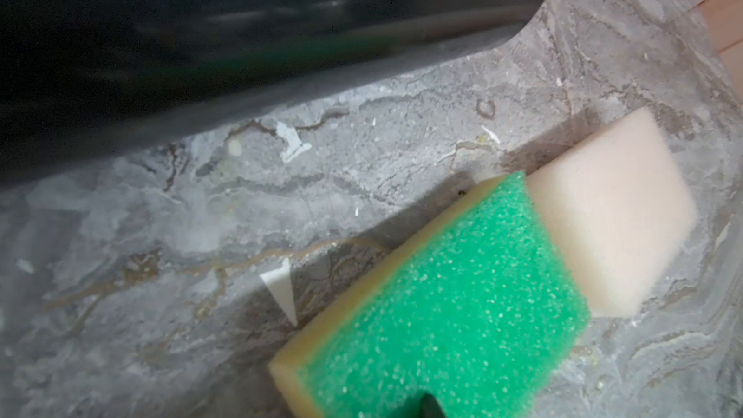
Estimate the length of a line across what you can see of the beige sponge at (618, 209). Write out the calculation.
Actual size ~ 7.3 cm
Opposite edges: (582, 141), (657, 281)
Apparent size = sqrt((657 - 582)**2 + (281 - 141)**2) = 159 px
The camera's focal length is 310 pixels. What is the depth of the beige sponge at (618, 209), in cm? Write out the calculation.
Depth = focal length * actual size / apparent size = 310 * 7.3 / 159 = 14.2 cm
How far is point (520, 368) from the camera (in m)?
0.11
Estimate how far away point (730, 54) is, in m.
0.41
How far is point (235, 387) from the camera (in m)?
0.09
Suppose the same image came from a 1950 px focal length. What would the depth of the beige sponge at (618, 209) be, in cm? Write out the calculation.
Depth = focal length * actual size / apparent size = 1950 * 7.3 / 159 = 89.5 cm
